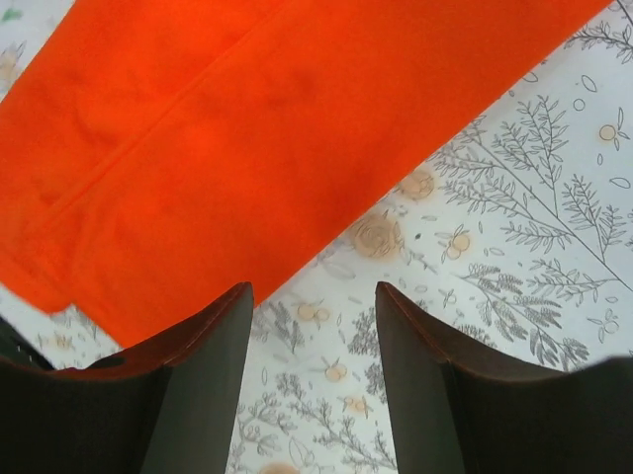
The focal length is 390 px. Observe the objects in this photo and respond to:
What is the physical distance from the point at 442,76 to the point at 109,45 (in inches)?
7.47

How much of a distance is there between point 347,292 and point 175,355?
0.177 metres

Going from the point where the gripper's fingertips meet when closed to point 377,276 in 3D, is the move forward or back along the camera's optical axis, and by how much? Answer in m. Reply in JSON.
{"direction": "forward", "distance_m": 0.095}

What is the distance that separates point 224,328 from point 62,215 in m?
0.201

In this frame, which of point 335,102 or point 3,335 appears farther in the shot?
point 3,335

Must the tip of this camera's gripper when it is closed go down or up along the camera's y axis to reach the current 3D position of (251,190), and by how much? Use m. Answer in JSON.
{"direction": "up", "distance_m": 0.050}

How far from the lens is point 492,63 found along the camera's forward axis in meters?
0.204

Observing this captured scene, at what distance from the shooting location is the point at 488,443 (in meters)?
0.058

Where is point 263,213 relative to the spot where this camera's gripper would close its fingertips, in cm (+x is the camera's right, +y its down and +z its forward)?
(-3.1, -3.6, 8.5)

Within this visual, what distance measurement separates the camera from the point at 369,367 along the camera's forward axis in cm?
25.9

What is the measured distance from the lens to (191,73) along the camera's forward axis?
0.720ft

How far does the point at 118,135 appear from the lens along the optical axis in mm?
231

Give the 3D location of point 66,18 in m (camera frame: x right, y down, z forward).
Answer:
(-0.143, -0.127, 0.219)

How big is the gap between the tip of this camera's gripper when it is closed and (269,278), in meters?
0.101

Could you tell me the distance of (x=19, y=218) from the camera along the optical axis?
0.246m

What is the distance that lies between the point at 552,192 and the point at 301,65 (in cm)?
16.0

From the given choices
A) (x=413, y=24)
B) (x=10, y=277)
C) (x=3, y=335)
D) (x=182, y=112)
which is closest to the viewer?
(x=413, y=24)

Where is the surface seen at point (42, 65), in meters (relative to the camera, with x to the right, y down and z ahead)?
(-0.162, -0.104, 0.227)

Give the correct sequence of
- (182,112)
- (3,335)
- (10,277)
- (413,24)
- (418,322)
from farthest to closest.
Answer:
(3,335) → (10,277) → (182,112) → (413,24) → (418,322)

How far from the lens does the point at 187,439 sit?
77 mm

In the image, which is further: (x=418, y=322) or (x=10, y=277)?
(x=10, y=277)

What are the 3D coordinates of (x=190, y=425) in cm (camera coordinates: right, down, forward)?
(-2.6, 3.8, 7.9)

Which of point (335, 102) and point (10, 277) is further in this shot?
point (10, 277)

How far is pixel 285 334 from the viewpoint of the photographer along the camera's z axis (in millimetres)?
260

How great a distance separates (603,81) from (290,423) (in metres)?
0.285

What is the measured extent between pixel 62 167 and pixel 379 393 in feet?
0.823

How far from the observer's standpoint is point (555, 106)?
0.211m
